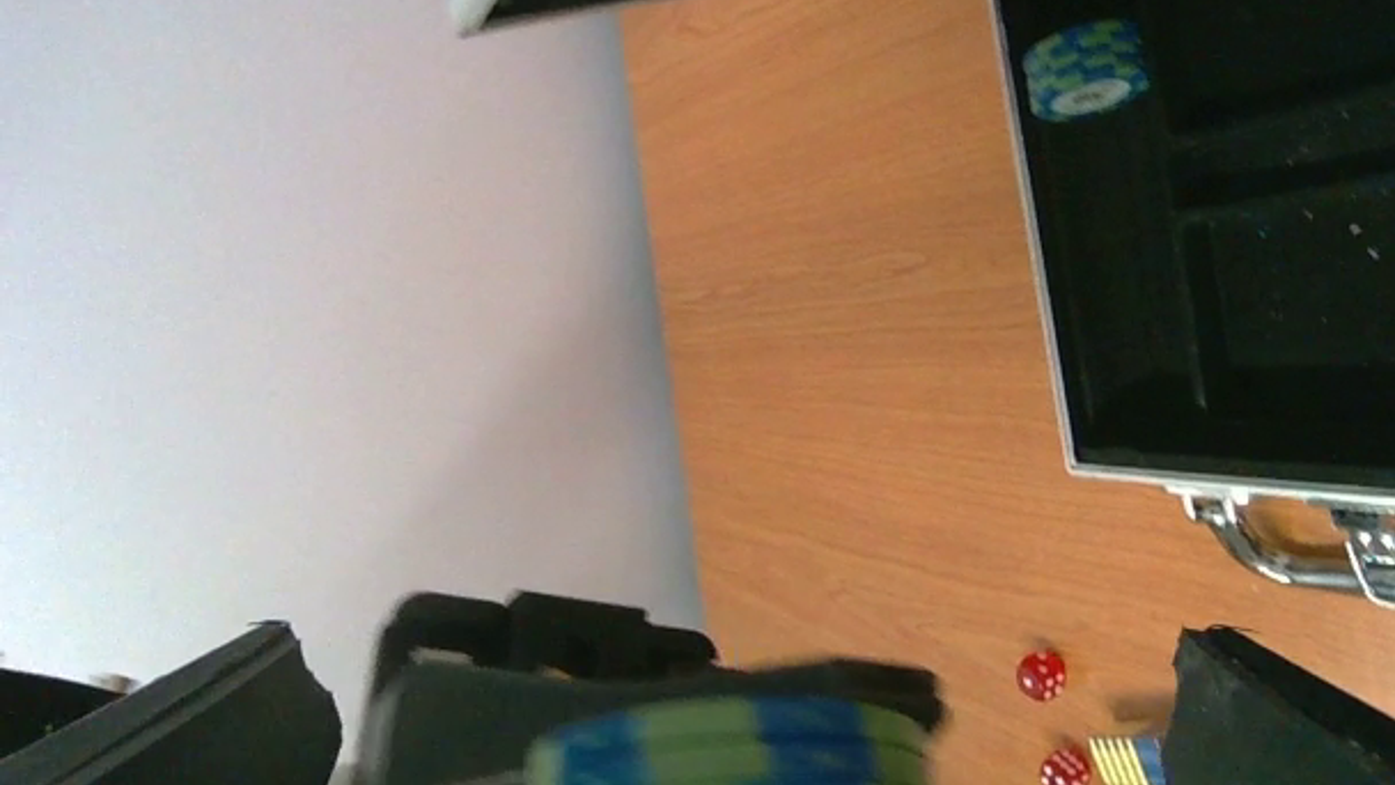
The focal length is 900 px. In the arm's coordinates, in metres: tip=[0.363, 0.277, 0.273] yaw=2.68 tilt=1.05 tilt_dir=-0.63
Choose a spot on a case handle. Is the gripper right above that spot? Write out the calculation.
Case handle: at (1384, 570)
Where the gripper would land: (745, 670)
Error right in the image ≈ -0.040 m (measured parallel to the ground, though from here the point appears right of the landing spot)
Error up in the image ≈ -0.080 m (measured parallel to the ground, though from here the point appears above the landing spot)
Image right, in the arm's axes = (cos(yaw), sin(yaw)) = (cos(2.68), sin(2.68)) = (-0.895, 0.445)
Image up, in the arm's axes = (-sin(yaw), cos(yaw)) = (-0.445, -0.895)
Move = error right * image right + error up * image up = -0.040 * (-0.895, 0.445) + (-0.080) * (-0.445, -0.895) = (0.071, 0.054) m
Target = tip + move = (0.363, 0.277) + (0.071, 0.054) = (0.434, 0.331) m
Distance to move = sqrt(0.071^2 + 0.054^2) = 0.089 m
Lined up (within 0.02 m)? 0.089 >= 0.02, so no
